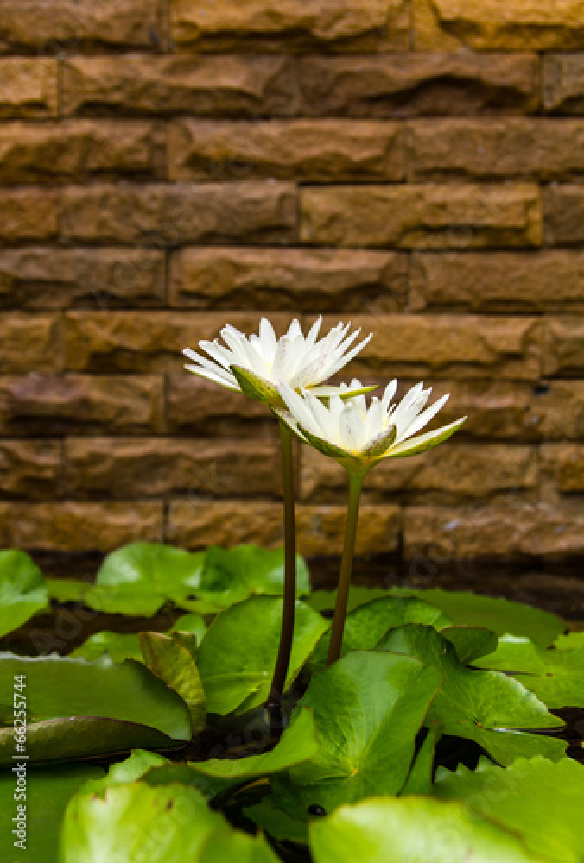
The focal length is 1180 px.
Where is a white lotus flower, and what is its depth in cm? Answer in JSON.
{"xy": [277, 359], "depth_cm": 72.9}
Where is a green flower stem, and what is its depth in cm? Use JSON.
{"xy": [285, 570], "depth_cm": 77.2}
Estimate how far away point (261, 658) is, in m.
0.849
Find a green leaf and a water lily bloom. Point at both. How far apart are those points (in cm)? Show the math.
Green leaf: pixel (479, 699), depth ~ 79.3 cm
Water lily bloom: pixel (365, 423), depth ~ 70.6 cm
Difference across the image ~ 20.2 cm
Depth difference = 79.3 - 70.6 = 8.7 cm
Distance = sqrt(difference across the image**2 + depth difference**2) = sqrt(20.2**2 + 8.7**2) = 22.0 cm
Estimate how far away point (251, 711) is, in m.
0.821
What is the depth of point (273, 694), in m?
0.793
